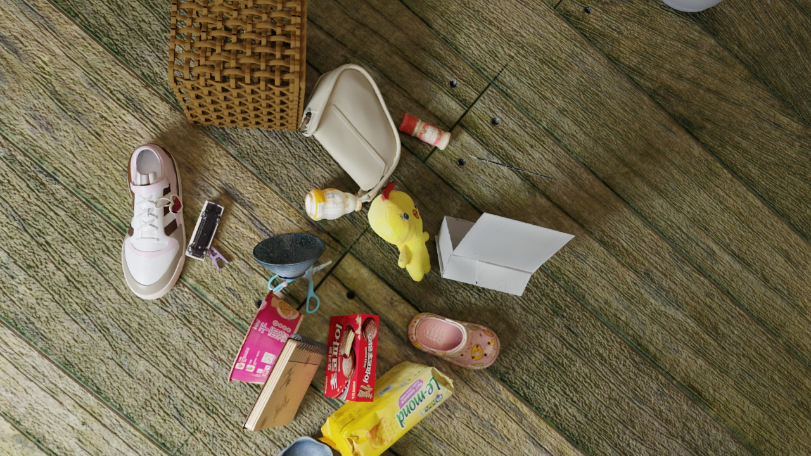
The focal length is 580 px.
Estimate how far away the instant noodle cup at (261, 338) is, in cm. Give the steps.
Endpoints: (274, 293), (230, 381)
Actual size ≈ 17.7 cm
Apparent size = √((274 - 230)² + (381 - 293)²) = 98 px
Distance from the camera = focal length × actual size / apparent size = 580 × 17.7 / 98 = 104.8 cm
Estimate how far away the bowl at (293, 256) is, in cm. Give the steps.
Endpoints: (252, 250), (323, 250)
Actual size ≈ 13.7 cm
Apparent size = 323 - 252 = 71 px
Distance from the camera = focal length × actual size / apparent size = 580 × 13.7 / 71 = 111.9 cm
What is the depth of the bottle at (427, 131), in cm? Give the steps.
Endpoints: (401, 121), (448, 143)
Actual size ≈ 11.0 cm
Apparent size = √((448 - 401)² + (143 - 121)²) = 52 px
Distance from the camera = focal length × actual size / apparent size = 580 × 11.0 / 52 = 122.7 cm
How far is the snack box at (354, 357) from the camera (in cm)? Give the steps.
Endpoints: (354, 314), (348, 400)
Actual size ≈ 16.3 cm
Apparent size = √((354 - 348)² + (400 - 314)²) = 86 px
Distance from the camera = focal length × actual size / apparent size = 580 × 16.3 / 86 = 109.9 cm
